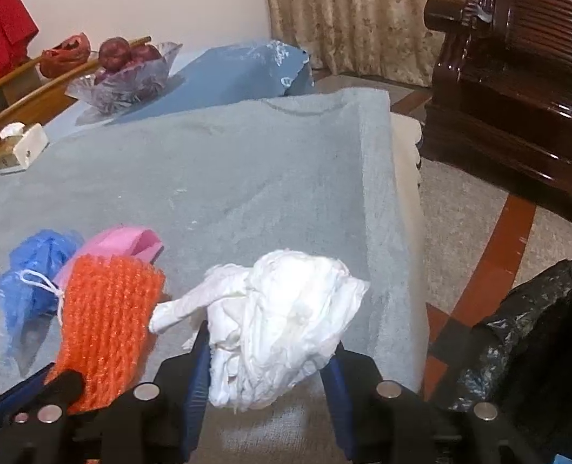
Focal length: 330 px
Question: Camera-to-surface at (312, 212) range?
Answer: It's 25.4 centimeters away.

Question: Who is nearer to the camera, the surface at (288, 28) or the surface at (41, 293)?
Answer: The surface at (41, 293), by the look of it.

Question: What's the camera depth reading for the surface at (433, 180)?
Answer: About 110.2 centimeters.

